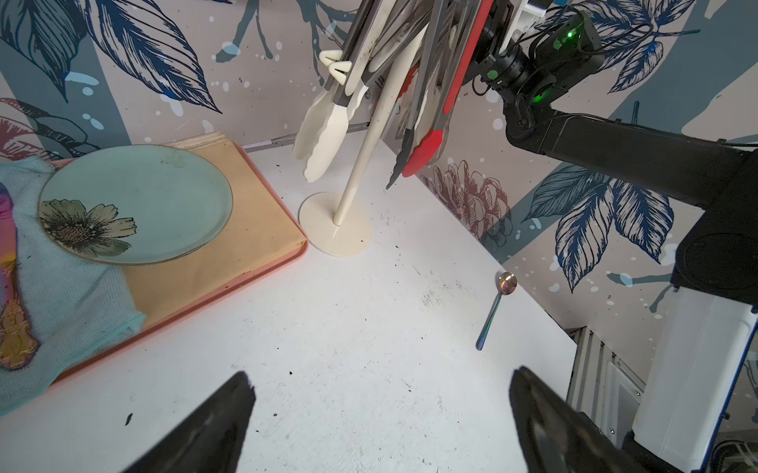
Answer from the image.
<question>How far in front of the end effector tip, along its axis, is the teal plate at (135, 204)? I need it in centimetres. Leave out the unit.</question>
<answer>27.5</answer>
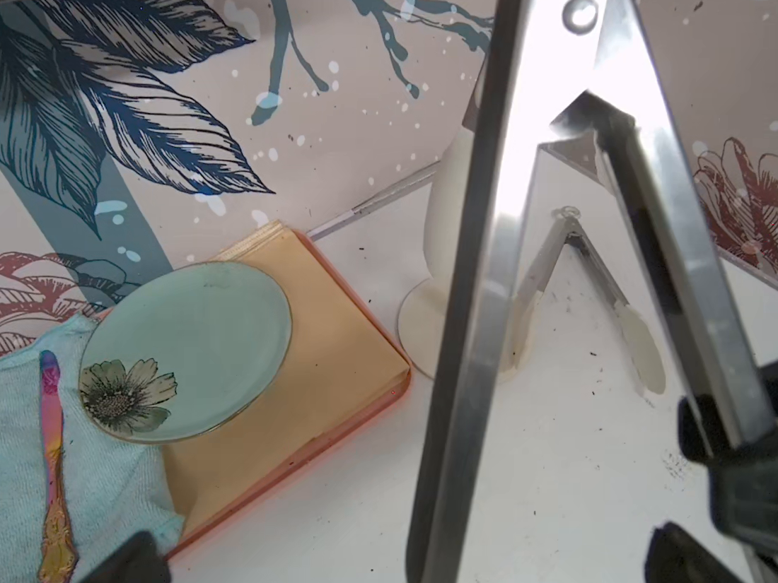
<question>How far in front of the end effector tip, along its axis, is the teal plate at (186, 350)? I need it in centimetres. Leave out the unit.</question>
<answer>32.8</answer>
